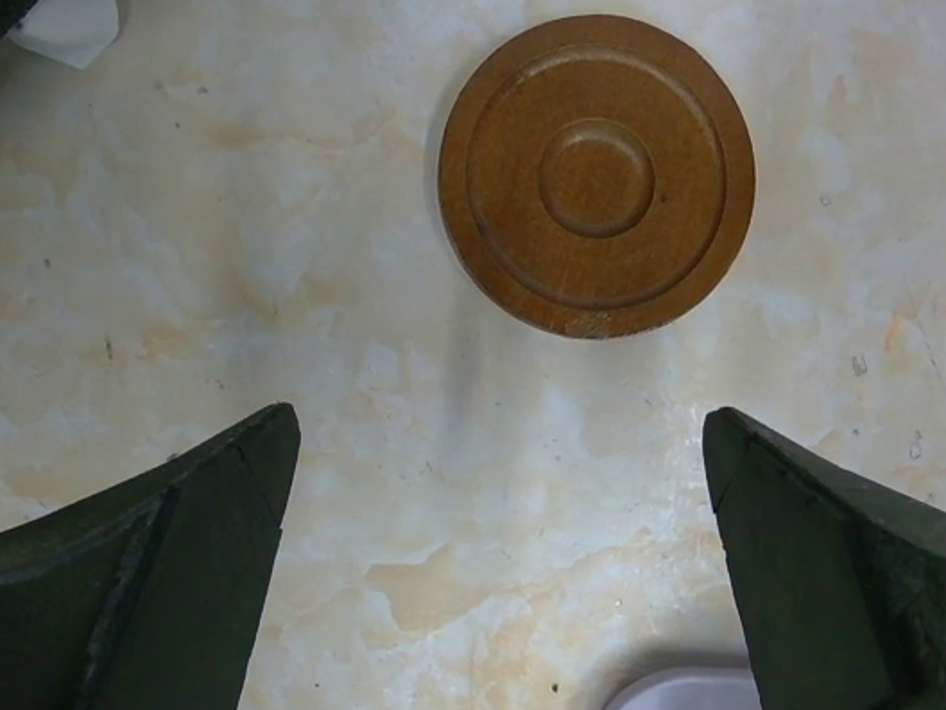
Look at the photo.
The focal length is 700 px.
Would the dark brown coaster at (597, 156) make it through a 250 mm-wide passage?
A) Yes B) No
A
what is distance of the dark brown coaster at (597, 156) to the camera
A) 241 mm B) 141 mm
A
